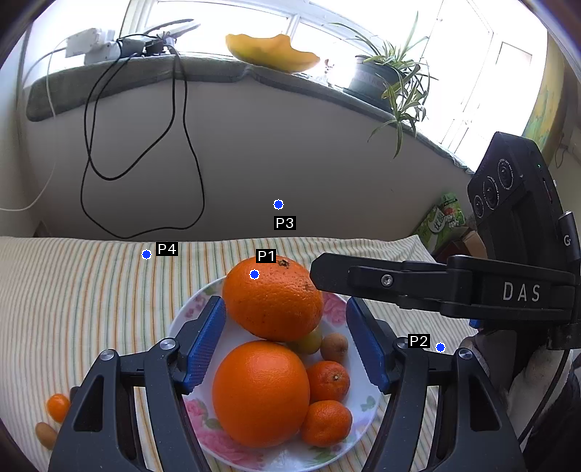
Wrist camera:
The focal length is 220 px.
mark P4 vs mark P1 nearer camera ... Mark P1
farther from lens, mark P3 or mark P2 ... Mark P3
